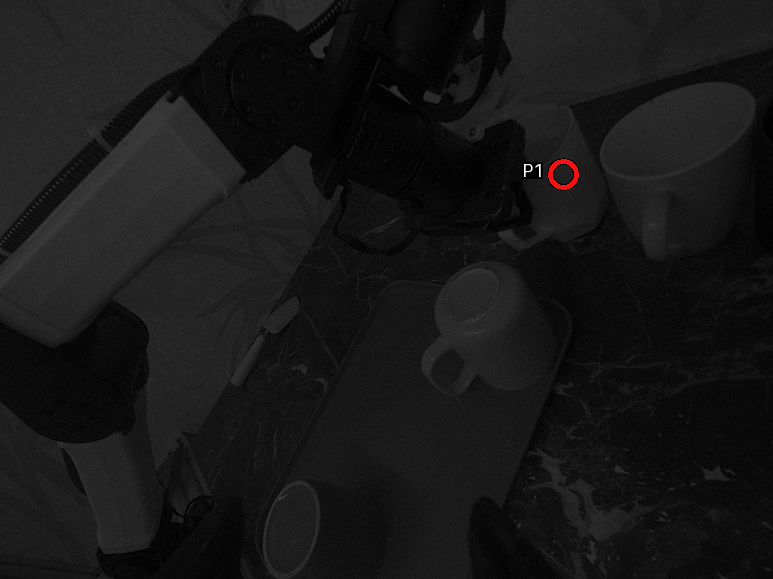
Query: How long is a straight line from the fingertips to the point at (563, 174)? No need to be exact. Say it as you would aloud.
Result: Three hundred twenty-six millimetres.
